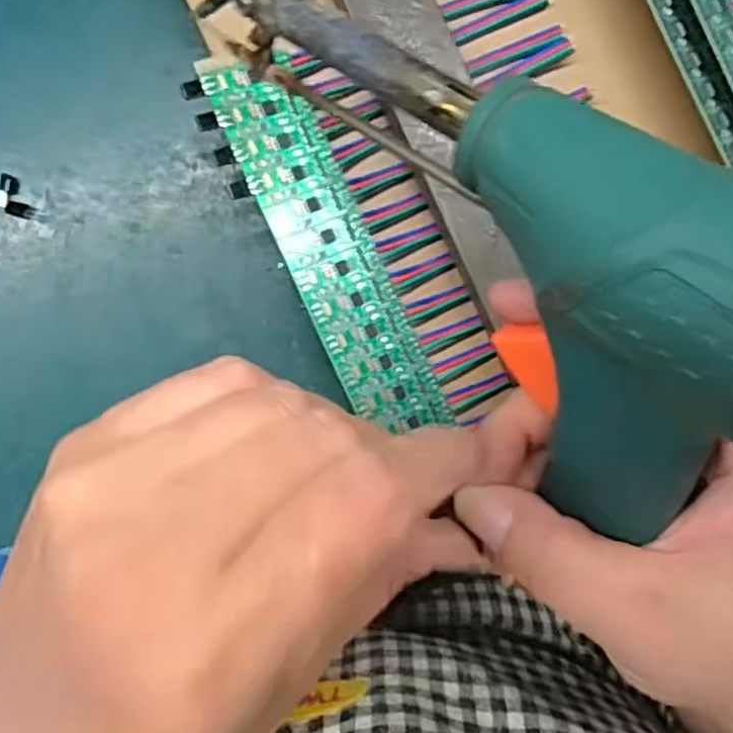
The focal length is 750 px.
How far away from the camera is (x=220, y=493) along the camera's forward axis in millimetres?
149

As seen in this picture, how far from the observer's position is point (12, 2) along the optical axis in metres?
0.294

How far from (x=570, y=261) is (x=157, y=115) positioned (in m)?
0.213

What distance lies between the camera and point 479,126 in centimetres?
15.3

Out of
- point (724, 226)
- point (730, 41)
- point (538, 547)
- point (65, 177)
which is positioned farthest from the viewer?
point (65, 177)

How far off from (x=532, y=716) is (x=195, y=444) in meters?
0.152

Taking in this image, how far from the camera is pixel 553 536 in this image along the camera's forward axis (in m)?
0.186

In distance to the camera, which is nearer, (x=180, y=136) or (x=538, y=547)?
(x=538, y=547)

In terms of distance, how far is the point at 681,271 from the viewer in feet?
0.419

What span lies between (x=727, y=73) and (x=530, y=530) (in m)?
0.183

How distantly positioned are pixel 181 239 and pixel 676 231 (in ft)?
0.716

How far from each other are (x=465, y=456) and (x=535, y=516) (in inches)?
1.36

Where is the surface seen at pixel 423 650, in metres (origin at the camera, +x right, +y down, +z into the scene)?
(0.021, 0.099, 0.269)

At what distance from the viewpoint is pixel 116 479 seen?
5.99 inches

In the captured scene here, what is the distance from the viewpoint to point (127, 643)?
0.135 m

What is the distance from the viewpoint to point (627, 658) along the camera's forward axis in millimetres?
181

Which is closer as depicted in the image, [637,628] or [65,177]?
[637,628]

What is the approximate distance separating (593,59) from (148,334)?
201mm

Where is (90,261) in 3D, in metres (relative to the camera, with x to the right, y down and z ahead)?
(-0.107, -0.042, 0.302)

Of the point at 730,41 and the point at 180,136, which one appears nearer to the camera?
the point at 730,41

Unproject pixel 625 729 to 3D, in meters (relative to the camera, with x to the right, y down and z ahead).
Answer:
(0.087, 0.121, 0.251)

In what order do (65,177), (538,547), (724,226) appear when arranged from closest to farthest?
(724,226)
(538,547)
(65,177)

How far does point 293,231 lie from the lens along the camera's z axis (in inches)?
10.21
